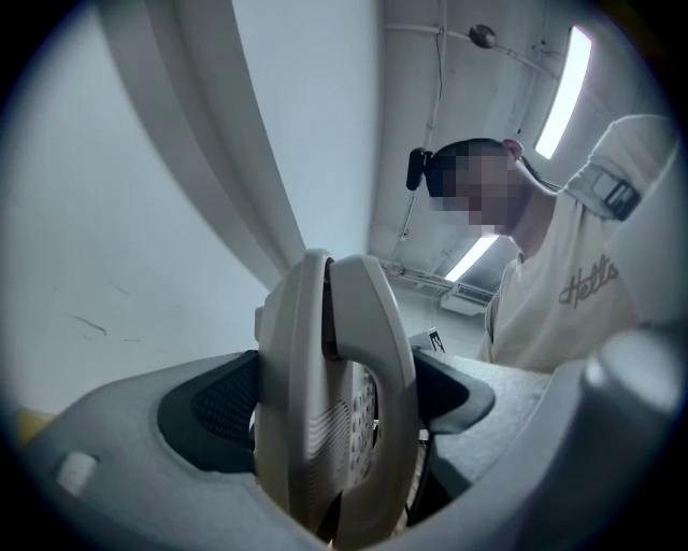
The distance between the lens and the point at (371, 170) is one hundred thirty-six centimetres.
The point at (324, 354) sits eight centimetres from the camera.
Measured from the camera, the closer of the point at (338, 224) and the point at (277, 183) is the point at (277, 183).
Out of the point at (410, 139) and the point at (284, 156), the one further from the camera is the point at (410, 139).
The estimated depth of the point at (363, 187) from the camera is one hundred twenty-seven centimetres.
